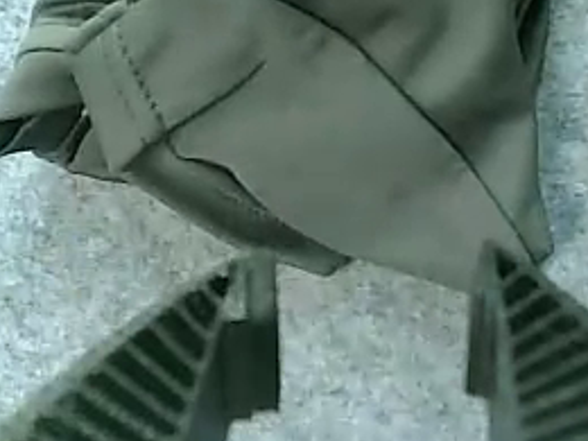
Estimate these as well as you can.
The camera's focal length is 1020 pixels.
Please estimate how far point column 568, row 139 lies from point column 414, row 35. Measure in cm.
Point column 414, row 35 lies at a distance from point column 568, row 139 of about 5.8 cm.
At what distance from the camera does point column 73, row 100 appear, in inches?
The camera sees point column 73, row 100 at a depth of 10.0 in.
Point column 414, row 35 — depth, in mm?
Along the camera's viewing axis, point column 414, row 35 is 239 mm out.
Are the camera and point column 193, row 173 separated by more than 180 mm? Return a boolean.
True
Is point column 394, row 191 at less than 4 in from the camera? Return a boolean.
False
